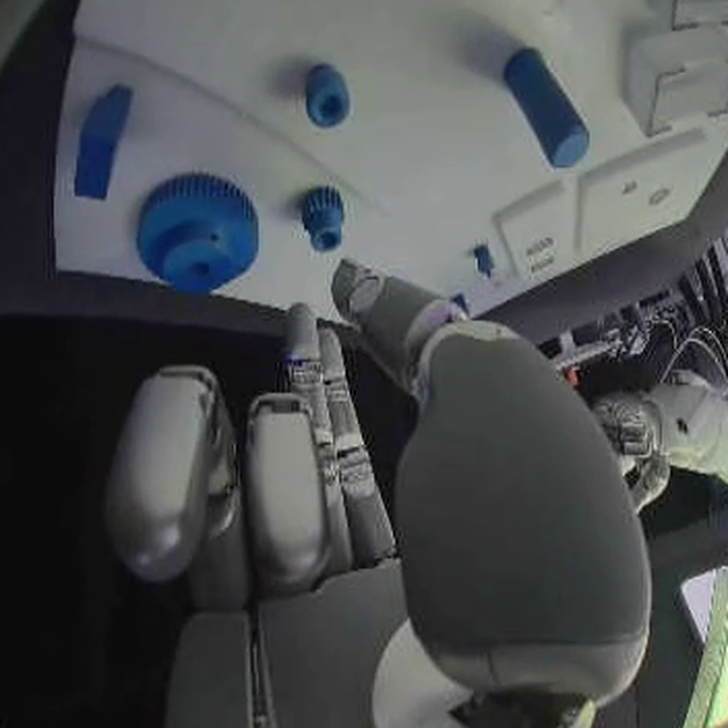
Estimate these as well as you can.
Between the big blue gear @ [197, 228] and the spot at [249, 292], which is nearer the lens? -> That's the big blue gear @ [197, 228].
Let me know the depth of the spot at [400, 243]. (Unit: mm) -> Somewhere near 182 mm.
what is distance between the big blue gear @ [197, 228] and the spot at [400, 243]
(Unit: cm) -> Close to 12.4 cm.
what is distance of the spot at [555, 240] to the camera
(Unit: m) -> 0.198 m.
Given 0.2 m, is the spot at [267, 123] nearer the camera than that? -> Yes.
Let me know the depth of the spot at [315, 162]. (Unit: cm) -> I'd estimate 11.1 cm.
